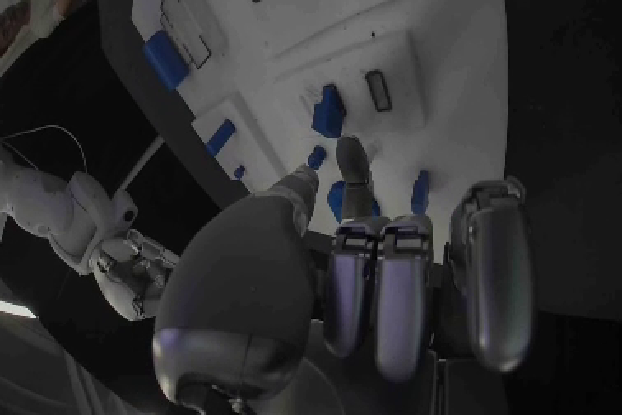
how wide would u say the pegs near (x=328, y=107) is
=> approx. 2.1cm
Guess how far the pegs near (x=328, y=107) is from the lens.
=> approx. 14.3cm
